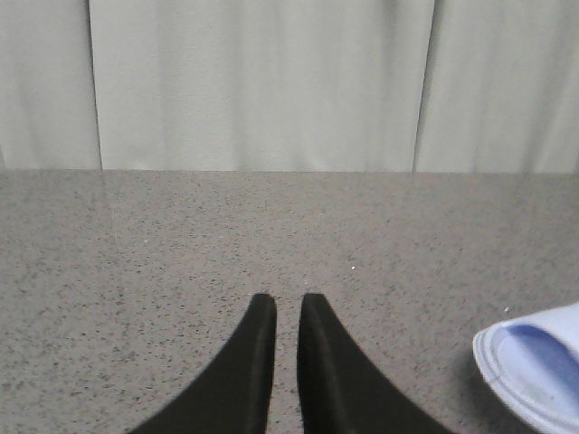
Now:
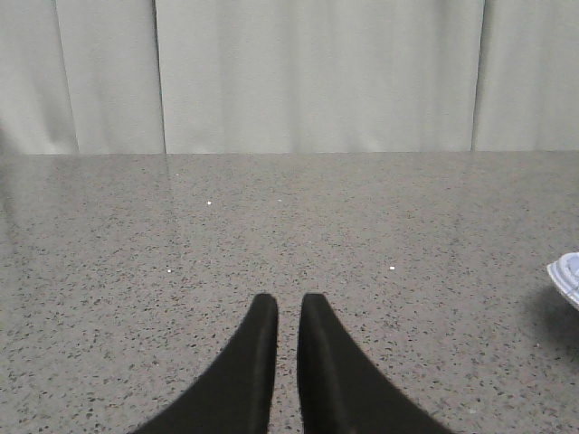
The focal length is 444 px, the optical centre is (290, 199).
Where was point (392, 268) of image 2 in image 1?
hidden
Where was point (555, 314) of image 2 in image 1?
[478, 381]
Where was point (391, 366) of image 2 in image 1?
out of view
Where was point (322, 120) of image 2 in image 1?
[268, 137]
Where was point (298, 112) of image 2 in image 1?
[244, 128]
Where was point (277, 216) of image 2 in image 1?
[216, 256]
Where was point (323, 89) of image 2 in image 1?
[269, 106]
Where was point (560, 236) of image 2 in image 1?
[488, 282]
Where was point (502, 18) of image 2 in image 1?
[446, 45]
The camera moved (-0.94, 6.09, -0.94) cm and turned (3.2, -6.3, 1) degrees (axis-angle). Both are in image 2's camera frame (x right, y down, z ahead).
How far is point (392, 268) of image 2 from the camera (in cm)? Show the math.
Same point in image 1: hidden, so can't triangulate
Estimated depth ≈ 33.5 cm
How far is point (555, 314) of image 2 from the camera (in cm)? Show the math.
Same point in image 1: (478, 381)
Lens distortion: small
Corrected for the turn = (478, 381) rotated by (-3.2, 6.3, -1) degrees = (548, 418)
Parallax in y = 418 − 314 = 104 px
Pixels from centre = 418 − 199 = 219 px
Depth = (focal length × move down − pixels from centre × move ahead) ÷ parallax = (444 × 6.09 − 219 × (-0.94)) ÷ 104 = (2703.96 − (-205.86)) ÷ 104 = 2909.82 ÷ 104 = 28.0 cm
